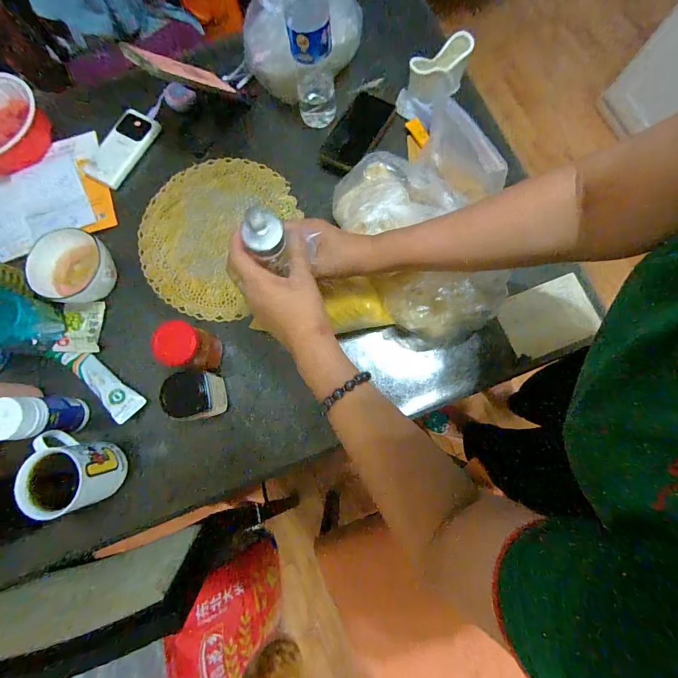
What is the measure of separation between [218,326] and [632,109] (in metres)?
1.567

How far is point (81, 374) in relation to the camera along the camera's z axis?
51.9cm

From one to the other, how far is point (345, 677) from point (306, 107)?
1.523m

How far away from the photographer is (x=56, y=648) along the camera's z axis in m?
0.410

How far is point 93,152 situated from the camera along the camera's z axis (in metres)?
0.611

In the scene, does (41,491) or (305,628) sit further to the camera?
(305,628)

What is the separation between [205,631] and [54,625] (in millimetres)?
477

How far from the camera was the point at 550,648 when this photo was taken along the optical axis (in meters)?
0.195

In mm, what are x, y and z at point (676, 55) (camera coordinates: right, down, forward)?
(1007, -846, 1010)

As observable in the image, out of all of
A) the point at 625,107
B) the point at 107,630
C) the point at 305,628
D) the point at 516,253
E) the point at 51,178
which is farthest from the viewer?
the point at 625,107

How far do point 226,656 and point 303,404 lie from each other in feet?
2.417

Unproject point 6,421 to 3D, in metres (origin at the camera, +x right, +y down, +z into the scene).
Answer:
(-0.415, 0.103, 0.422)

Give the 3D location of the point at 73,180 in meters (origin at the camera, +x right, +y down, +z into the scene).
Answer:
(-0.474, -0.283, 0.603)

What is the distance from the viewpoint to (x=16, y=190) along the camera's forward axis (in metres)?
0.604

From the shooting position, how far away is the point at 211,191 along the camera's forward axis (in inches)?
23.59

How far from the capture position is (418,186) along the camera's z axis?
47.0 cm

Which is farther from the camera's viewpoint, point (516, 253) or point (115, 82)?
point (115, 82)

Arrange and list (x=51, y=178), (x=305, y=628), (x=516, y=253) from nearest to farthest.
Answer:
(x=516, y=253) → (x=51, y=178) → (x=305, y=628)

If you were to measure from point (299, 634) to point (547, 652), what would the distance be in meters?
1.196

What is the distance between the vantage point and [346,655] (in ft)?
3.553

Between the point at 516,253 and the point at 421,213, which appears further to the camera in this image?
the point at 421,213

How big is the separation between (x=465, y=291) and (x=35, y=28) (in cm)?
177.2

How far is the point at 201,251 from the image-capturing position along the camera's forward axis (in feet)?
1.890
